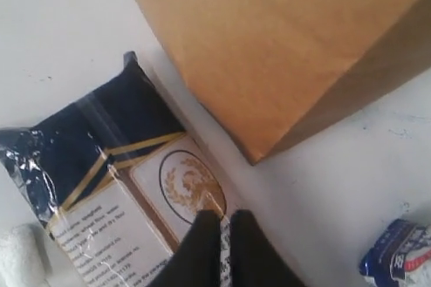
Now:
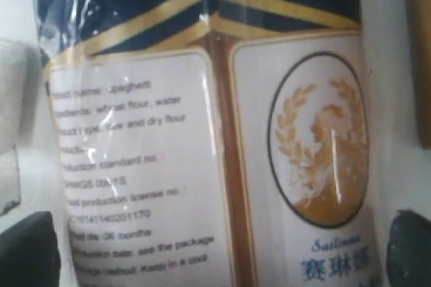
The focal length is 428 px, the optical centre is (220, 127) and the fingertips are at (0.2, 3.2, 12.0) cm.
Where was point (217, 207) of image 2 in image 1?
[160, 244]
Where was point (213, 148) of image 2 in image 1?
[144, 219]
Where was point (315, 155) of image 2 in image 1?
[191, 196]
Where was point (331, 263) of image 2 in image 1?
[225, 240]
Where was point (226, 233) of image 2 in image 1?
[170, 253]
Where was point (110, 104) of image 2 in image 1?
[86, 225]
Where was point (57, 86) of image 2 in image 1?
[57, 232]
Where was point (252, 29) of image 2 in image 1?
[134, 159]
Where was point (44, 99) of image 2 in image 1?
[51, 243]
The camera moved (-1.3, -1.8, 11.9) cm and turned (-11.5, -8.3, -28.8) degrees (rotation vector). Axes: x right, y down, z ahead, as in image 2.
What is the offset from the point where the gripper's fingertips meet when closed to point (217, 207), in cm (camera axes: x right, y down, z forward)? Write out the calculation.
Same point in image 1: (160, 244)
Lens distortion: small
With the camera's turn undone = (160, 244) rotated by (11.5, 8.3, 28.8) degrees = (195, 131)
Disparity in y = 131 - 207 = -76 px
Pixels from centre = 131 - 127 = 4 px
Depth = (focal length × move down - pixels from centre × move ahead) / disparity = (428 × (-1.8) - 4 × 11.9) / (-76) = (-770.4 - 47.6) / (-76) = -818 / (-76) = 10.8 cm
Right of the camera = (x - centre x) × depth / focal length = (217 - 220) × 10.8 / 428 = -0.1 cm
Down from the camera = (y - centre y) × depth / focal length = (207 - 127) × 10.8 / 428 = 2.0 cm
Offset = (right, down, depth) - fingertips = (-0.1, 2.0, 10.8) - (0.2, 3.2, 12.0) = (-0.3, -1.2, -1.2) cm
Between the fingers? maybe
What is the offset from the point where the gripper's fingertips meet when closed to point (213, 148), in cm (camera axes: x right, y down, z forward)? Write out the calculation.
Same point in image 1: (144, 219)
Lens distortion: small
With the camera's turn undone = (144, 219) rotated by (11.5, 8.3, 28.8) degrees = (192, 103)
Disparity in y = 103 - 148 = -45 px
Pixels from centre = 103 - 127 = -24 px
Depth = (focal length × move down - pixels from centre × move ahead) / disparity = (428 × (-1.8) - (-24) × 11.9) / (-45) = (-770.4 - (-285.6)) / (-45) = -484.8 / (-45) = 10.8 cm
Right of the camera = (x - centre x) × depth / focal length = (213 - 220) × 10.8 / 428 = -0.2 cm
Down from the camera = (y - centre y) × depth / focal length = (148 - 127) × 10.8 / 428 = 0.5 cm
Offset = (right, down, depth) - fingertips = (-0.2, 0.5, 10.8) - (0.2, 3.2, 12.0) = (-0.4, -2.7, -1.2) cm
Between the fingers? no
